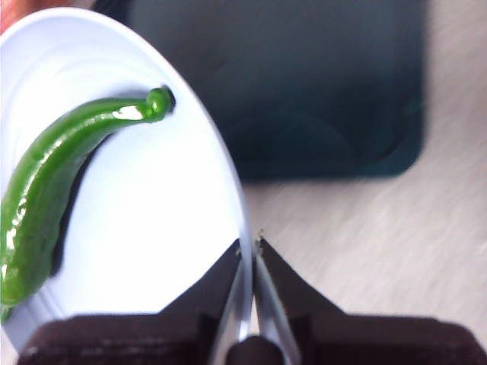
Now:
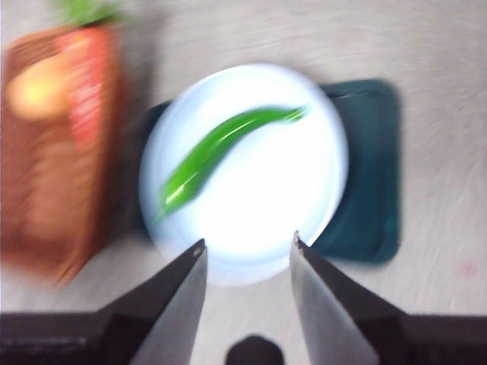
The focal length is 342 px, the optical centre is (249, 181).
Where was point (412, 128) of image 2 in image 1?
out of view
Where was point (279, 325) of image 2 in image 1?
hidden
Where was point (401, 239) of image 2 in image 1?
[422, 131]
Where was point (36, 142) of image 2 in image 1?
out of view
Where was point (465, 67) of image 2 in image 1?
out of view
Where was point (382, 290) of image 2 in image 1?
[398, 204]
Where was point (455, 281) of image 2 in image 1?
out of view
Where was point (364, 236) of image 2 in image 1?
[371, 137]
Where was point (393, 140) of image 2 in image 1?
out of view
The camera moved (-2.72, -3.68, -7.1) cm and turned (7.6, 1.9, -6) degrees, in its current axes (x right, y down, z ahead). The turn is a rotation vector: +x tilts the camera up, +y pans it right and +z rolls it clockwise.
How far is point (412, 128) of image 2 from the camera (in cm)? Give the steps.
Same point in image 1: out of view, so can't triangulate
Estimated depth: about 27.8 cm
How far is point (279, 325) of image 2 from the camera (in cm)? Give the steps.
Same point in image 1: hidden, so can't triangulate
Estimated depth: about 30.1 cm
